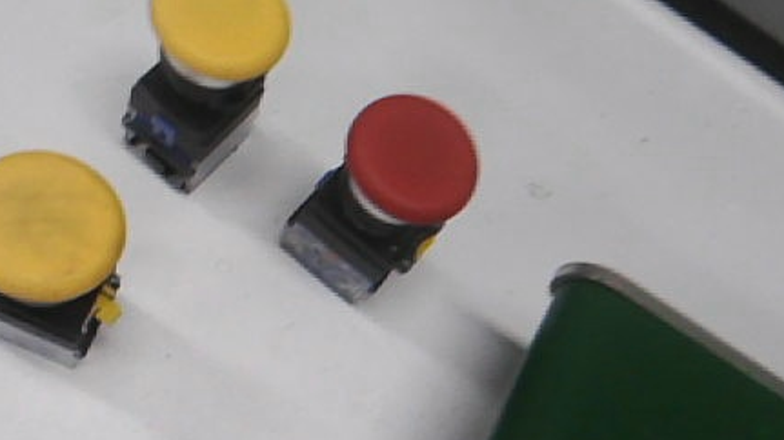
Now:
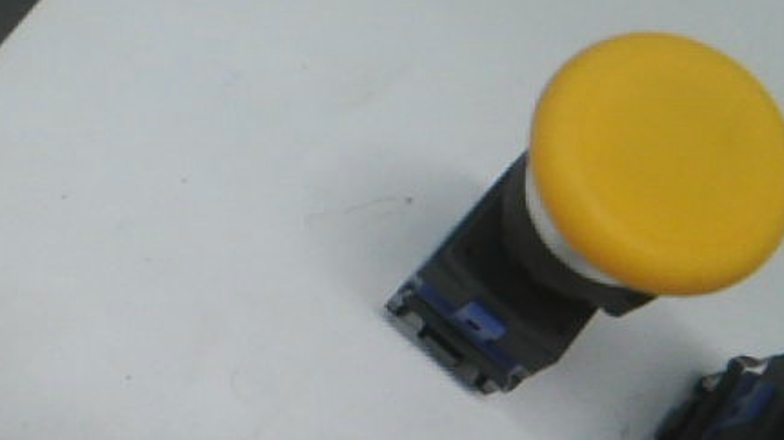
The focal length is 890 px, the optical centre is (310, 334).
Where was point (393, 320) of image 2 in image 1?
[129, 147]
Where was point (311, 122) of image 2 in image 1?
[79, 25]
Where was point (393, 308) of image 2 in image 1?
[128, 139]
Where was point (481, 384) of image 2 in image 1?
[184, 187]
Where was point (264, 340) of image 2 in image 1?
hidden
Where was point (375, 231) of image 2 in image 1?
[119, 94]
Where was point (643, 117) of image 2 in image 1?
out of view
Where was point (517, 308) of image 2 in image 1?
[178, 114]
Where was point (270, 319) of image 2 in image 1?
[47, 142]
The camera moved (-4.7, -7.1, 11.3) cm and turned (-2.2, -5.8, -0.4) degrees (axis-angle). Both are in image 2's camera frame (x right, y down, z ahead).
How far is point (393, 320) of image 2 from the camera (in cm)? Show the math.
Same point in image 1: (129, 147)
Lens distortion: small
Without the rotation = (129, 147) rotated by (2.2, 5.8, 0.4) degrees = (221, 113)
Parallax in y = 113 - 320 = -207 px
Pixels from centre = 113 - 334 = -221 px
Depth = (focal length * move down - pixels from centre * move ahead) / parallax = (890 * (-7.1) - (-221) * 11.3) / (-207) = (-6319 - (-2497.3)) / (-207) = -3821.7 / (-207) = 18.5 cm
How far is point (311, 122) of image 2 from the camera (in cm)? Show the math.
Same point in image 1: (79, 25)
Lens distortion: small
Without the rotation = (79, 25) rotated by (2.2, 5.8, 0.4) degrees = (173, -8)
Parallax in x = 173 - 311 = -138 px
Pixels from centre = 173 - 310 = -137 px
Depth = (focal length * move right - pixels from centre * move ahead) / parallax = (890 * (-4.7) - (-137) * 11.3) / (-138) = (-4183 - (-1548.1)) / (-138) = -2634.9 / (-138) = 19.1 cm
